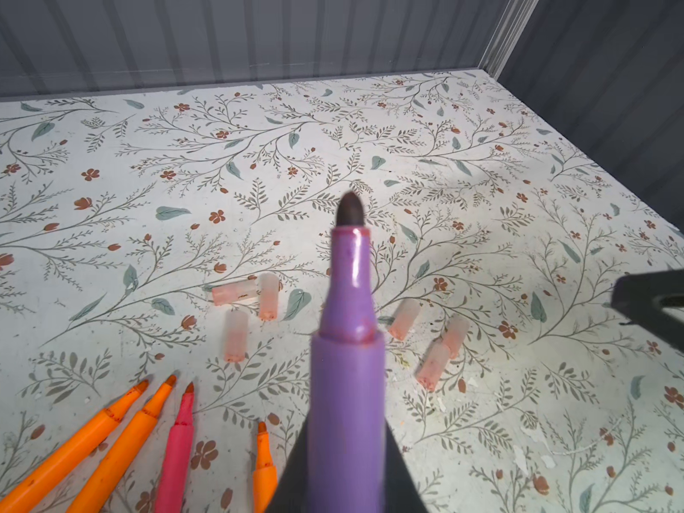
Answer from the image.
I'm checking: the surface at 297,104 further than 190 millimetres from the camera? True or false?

true

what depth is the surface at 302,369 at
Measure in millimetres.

Maybe 235 millimetres.

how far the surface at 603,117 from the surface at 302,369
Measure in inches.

25.8 inches

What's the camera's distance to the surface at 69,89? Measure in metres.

Maybe 0.397 metres.

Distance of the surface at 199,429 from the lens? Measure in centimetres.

Depth: 20.2 centimetres.

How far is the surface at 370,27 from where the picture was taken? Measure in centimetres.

Its depth is about 50.7 centimetres.

